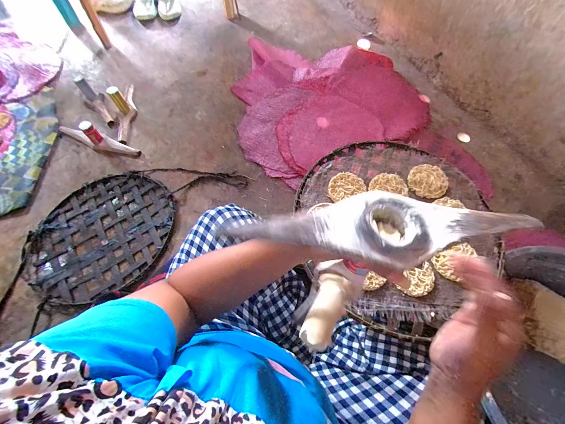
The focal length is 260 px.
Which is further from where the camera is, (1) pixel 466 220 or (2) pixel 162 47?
(2) pixel 162 47

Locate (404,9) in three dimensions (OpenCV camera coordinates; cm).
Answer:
(46.8, -77.9, 98.7)

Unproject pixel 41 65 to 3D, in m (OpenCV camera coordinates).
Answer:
(-0.911, -0.552, 0.970)

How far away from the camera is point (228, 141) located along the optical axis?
877 mm

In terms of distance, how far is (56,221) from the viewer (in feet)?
2.36

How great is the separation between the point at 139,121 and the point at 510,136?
124.9 cm

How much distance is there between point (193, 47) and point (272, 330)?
1.19 metres

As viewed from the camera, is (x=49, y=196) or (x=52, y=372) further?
(x=49, y=196)

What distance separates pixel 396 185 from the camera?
0.52 metres

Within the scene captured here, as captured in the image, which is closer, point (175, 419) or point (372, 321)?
point (175, 419)

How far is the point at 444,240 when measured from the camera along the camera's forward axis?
8.40 inches

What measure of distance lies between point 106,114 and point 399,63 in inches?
45.86

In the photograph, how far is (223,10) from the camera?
1.22 metres

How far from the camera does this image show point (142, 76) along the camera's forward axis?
1.03 metres

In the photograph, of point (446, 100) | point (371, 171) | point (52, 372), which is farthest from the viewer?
point (446, 100)

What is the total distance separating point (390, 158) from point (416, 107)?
0.49 metres

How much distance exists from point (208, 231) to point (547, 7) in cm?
99.3

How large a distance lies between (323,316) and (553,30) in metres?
0.94

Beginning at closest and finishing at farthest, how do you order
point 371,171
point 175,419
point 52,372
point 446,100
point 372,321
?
1. point 52,372
2. point 175,419
3. point 372,321
4. point 371,171
5. point 446,100

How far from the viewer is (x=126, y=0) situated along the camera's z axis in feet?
3.76

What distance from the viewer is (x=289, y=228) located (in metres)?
0.20

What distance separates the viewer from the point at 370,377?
17.02 inches

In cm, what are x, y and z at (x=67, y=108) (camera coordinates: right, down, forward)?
(-79.0, -38.1, 94.4)
